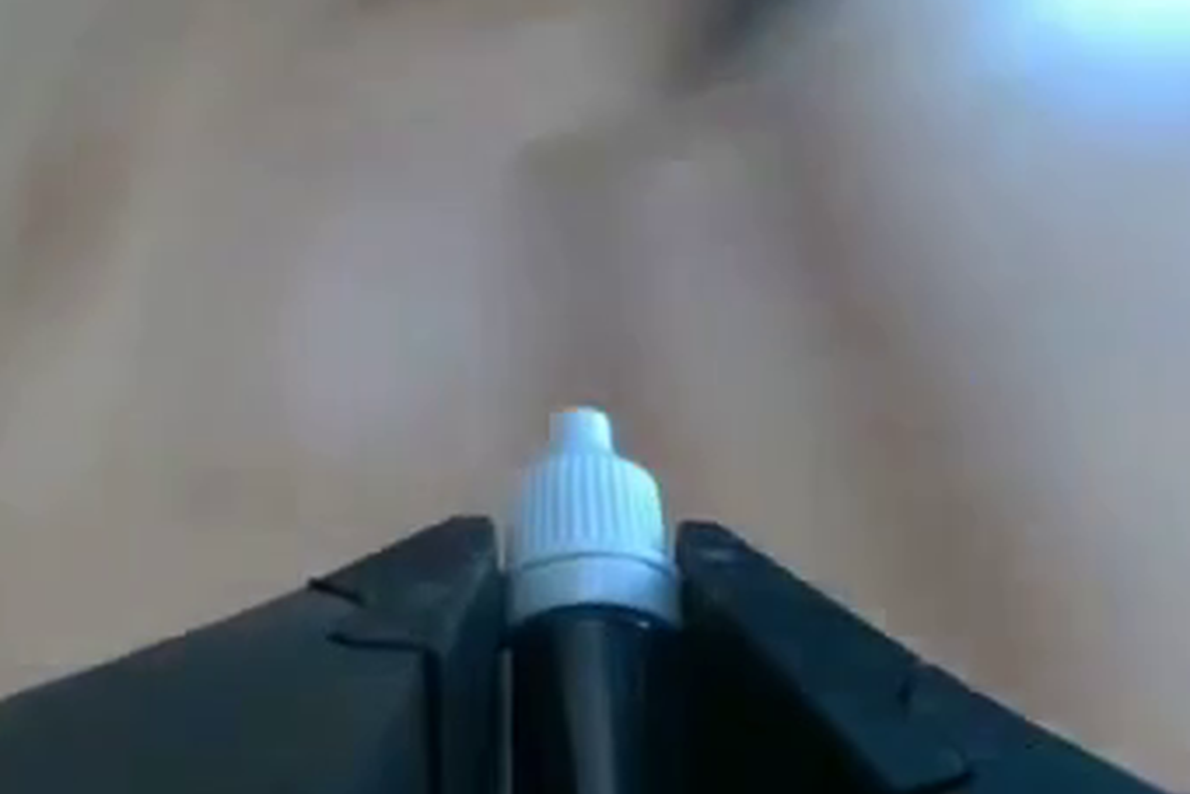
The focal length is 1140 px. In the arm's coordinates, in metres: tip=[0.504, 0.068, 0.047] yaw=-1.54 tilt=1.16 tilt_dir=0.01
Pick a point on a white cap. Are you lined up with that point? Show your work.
White cap: at (586, 533)
Spot straight below the gripper: (600, 571)
Gap right in the image ≈ -0.004 m
Gap up in the image ≈ -0.006 m, after correcting for the viewing angle (in raw pixels, the point is above the landing spot)
Image right, in the arm's axes = (cos(yaw), sin(yaw)) = (cos(-1.54), sin(-1.54)) = (0.031, -1.000)
Image up, in the arm's axes = (-sin(yaw), cos(yaw)) = (1.000, 0.031)
Move = gap right × image right + gap up × image up = -0.004 × (0.031, -1.000) + (-0.006) × (1.000, 0.031) = (-0.006, 0.004) m
Target = tip + move = (0.504, 0.068) + (-0.006, 0.004) = (0.498, 0.072) m
Length of the move = √((-0.006)² + 0.004²) = 0.007 m
Lined up (within 0.02 m)? 0.007 < 0.02, so yes
